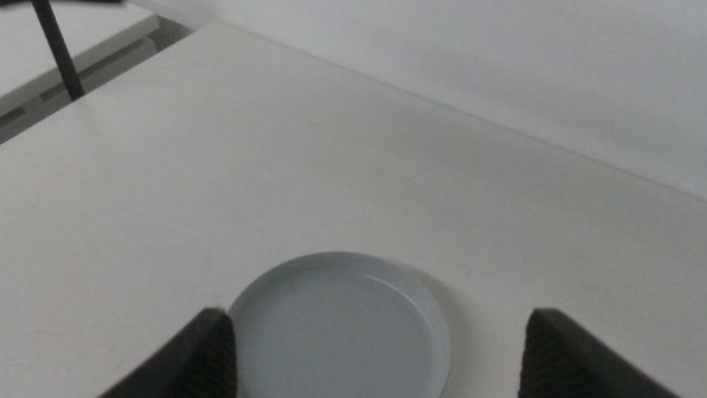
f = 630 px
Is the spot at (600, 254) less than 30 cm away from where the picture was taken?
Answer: no
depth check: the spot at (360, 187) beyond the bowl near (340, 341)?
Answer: yes
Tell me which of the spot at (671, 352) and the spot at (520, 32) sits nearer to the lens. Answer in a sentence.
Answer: Measured from the camera, the closer of the spot at (671, 352) and the spot at (520, 32) is the spot at (671, 352).
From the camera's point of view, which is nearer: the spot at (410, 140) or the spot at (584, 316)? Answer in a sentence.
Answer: Between the spot at (410, 140) and the spot at (584, 316), the lens is nearest to the spot at (584, 316).
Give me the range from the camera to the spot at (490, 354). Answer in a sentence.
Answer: Measured from the camera, the spot at (490, 354) is 51.8 cm away.
